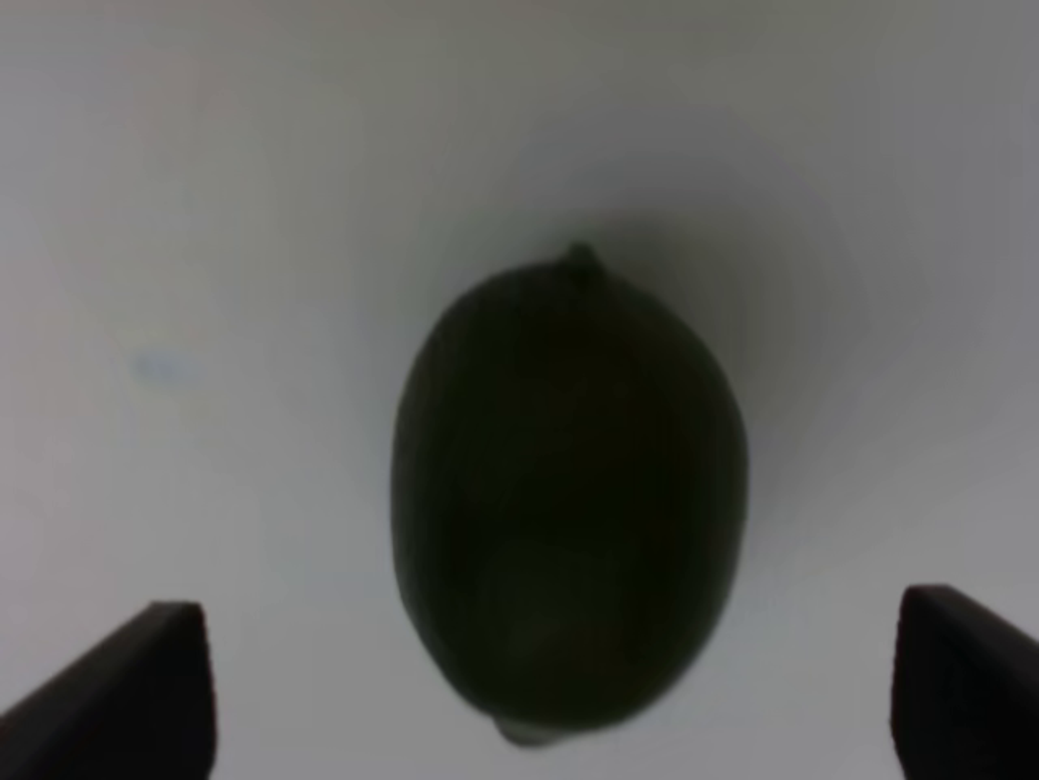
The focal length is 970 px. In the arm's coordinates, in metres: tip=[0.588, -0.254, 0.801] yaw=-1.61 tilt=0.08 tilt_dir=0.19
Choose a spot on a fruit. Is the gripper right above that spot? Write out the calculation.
Fruit: at (569, 506)
Where the gripper would land: (550, 551)
Error right in the picture: about 0.003 m
Error up in the picture: about 0.006 m
Picture right, in the arm's axes = (cos(yaw), sin(yaw)) = (cos(-1.61), sin(-1.61)) = (-0.039, -0.999)
Picture up, in the arm's axes = (-sin(yaw), cos(yaw)) = (0.999, -0.039)
Move = error right * picture right + error up * picture up = 0.003 * (-0.039, -0.999) + 0.006 * (0.999, -0.039) = (0.006, -0.003) m
New position = tip + move = (0.588, -0.254) + (0.006, -0.003) = (0.594, -0.257) m
Distance to move = sqrt(0.006^2 + (-0.003)^2) = 0.007 m
Lined up (within 0.02 m)? 0.007 < 0.02, so yes
